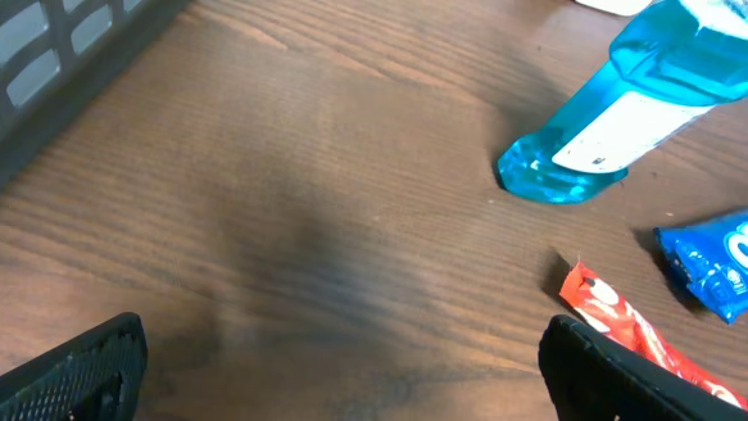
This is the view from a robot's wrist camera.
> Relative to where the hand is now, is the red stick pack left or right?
right
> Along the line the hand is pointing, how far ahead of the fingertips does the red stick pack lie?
approximately 9.5 centimetres
